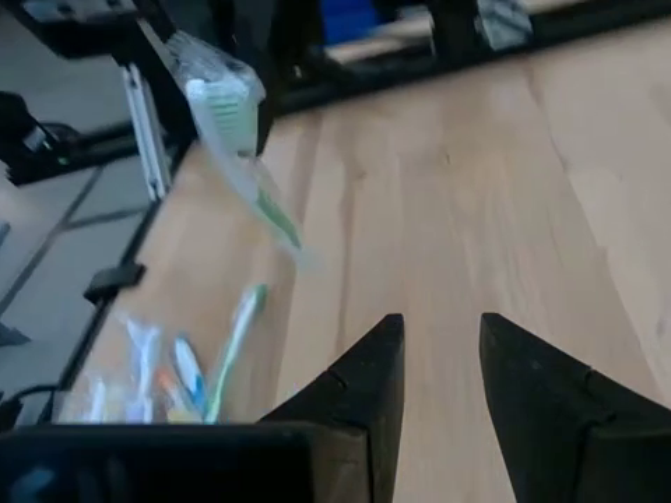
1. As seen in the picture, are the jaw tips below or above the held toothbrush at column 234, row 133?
below
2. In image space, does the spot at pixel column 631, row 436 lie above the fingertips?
no
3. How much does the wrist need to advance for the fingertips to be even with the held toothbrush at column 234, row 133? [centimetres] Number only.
7
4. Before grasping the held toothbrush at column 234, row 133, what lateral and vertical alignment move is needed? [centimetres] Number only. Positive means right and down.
[-7, -4]
